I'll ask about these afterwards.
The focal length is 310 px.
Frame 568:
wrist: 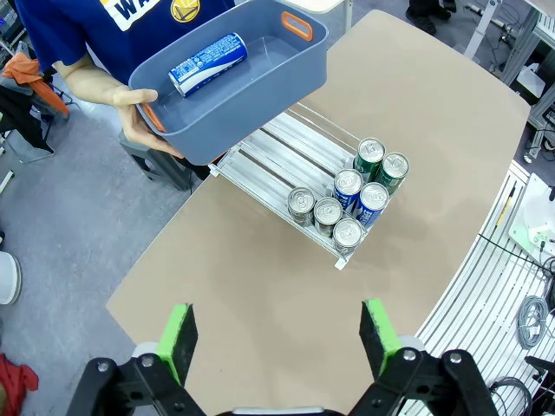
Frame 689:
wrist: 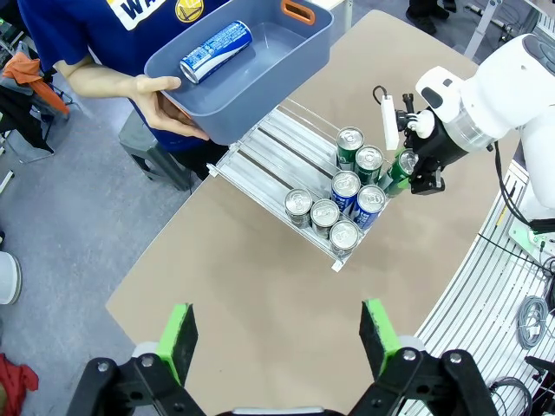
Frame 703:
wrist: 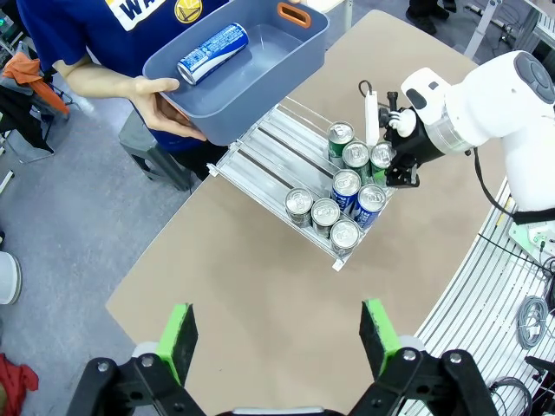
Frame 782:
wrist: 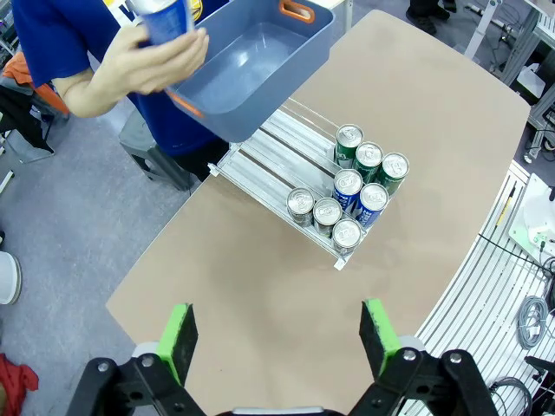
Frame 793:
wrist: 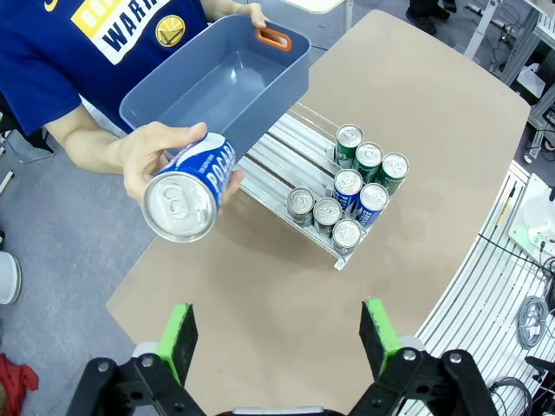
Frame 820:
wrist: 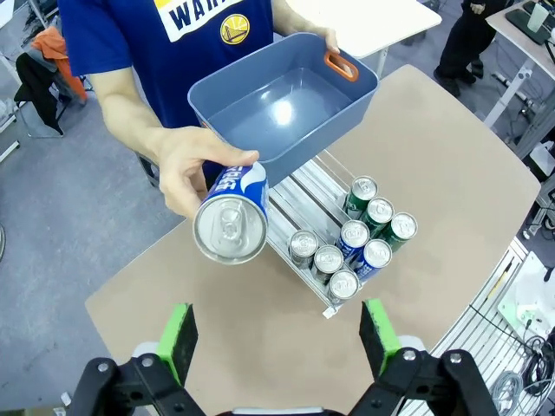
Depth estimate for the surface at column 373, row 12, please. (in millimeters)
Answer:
1030 mm
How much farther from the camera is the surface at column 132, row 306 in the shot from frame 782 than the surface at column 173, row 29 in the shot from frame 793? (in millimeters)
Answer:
116 mm
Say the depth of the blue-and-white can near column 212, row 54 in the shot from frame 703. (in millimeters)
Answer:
484 mm
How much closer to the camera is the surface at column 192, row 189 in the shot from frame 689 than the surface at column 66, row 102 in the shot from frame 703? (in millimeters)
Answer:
314 mm
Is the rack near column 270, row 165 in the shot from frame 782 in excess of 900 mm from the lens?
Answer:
No
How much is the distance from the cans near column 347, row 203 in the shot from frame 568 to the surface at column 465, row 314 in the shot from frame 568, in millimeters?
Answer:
482 mm
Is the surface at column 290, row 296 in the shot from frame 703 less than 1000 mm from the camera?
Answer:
Yes
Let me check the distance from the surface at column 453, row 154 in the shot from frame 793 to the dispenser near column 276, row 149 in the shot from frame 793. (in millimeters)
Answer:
439 mm
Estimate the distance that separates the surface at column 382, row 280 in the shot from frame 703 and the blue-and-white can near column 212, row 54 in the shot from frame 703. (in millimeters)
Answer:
553 mm
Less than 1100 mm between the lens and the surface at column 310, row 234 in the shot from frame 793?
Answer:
Yes
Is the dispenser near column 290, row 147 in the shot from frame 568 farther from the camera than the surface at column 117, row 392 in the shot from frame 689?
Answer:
Yes
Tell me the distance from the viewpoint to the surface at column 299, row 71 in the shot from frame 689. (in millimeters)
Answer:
458 mm
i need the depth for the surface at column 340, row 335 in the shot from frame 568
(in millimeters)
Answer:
606 mm
